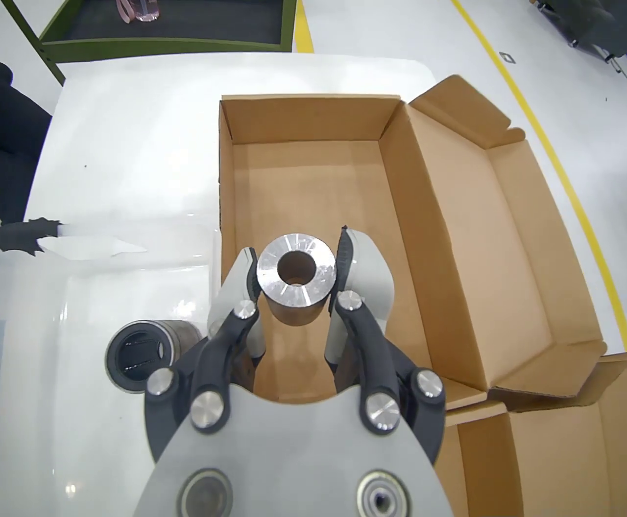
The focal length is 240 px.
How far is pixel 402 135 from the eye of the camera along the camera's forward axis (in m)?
0.276

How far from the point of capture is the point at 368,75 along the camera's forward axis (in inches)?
14.47

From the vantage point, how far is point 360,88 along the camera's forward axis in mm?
357

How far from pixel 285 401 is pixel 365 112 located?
331 mm

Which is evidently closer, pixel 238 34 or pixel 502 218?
pixel 502 218

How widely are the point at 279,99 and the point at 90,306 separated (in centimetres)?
29.7

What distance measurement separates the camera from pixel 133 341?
0.174 metres

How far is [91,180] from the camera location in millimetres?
273

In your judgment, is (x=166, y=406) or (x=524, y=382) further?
(x=524, y=382)

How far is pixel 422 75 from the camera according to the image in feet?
1.254

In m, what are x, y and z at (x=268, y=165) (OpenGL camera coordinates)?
(-0.050, 0.105, -0.297)

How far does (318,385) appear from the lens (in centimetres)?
22.9

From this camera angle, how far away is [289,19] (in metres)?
0.525

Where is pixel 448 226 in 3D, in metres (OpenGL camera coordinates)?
(0.136, 0.021, -0.223)

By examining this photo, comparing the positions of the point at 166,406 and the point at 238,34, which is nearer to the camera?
the point at 166,406

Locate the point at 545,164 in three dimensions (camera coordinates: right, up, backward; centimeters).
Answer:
(131.0, 45.5, -118.8)

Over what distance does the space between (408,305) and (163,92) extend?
433 millimetres

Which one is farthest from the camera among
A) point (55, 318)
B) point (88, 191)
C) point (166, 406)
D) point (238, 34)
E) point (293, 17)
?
point (238, 34)

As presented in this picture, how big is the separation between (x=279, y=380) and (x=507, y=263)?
0.951ft

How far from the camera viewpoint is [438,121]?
293 millimetres

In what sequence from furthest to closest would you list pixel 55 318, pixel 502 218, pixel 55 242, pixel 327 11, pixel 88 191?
pixel 327 11, pixel 502 218, pixel 88 191, pixel 55 318, pixel 55 242

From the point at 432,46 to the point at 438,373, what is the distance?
6.152 feet

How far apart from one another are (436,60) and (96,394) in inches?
76.05
